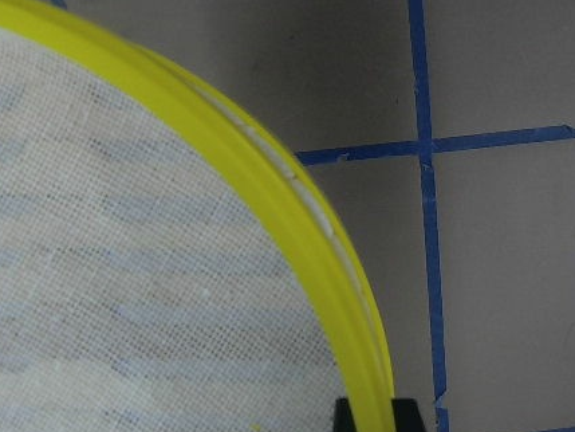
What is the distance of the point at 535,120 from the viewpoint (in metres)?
0.431

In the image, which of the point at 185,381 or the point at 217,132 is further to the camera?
the point at 185,381

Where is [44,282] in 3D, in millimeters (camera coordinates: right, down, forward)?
(-69, 19, 181)

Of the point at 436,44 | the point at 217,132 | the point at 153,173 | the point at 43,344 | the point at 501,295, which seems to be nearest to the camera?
the point at 217,132

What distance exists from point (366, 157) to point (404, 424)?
12.30 inches

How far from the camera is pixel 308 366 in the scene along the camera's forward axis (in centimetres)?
16.5

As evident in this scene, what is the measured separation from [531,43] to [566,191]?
0.109 meters

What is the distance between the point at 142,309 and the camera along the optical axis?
0.581 ft

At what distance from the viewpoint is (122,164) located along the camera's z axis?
165 mm

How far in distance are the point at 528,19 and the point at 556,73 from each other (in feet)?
0.139

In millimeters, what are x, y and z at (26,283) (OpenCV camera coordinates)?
(-74, 19, 182)

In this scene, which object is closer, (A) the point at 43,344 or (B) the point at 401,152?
(A) the point at 43,344

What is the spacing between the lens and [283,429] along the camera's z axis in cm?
17.1

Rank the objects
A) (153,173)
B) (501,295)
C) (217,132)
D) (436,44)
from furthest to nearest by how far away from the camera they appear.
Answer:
(501,295)
(436,44)
(153,173)
(217,132)

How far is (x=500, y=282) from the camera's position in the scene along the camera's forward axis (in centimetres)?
45.5

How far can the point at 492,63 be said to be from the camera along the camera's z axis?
424 millimetres

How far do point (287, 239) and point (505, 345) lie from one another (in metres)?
0.397

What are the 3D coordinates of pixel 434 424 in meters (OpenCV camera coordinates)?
(0.115, 0.162, 0.478)

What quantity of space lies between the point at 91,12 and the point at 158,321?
0.311 m

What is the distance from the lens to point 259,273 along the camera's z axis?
164 millimetres

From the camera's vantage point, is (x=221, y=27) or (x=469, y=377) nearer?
(x=221, y=27)

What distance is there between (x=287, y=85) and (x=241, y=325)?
0.940 ft

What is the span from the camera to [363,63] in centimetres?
42.6
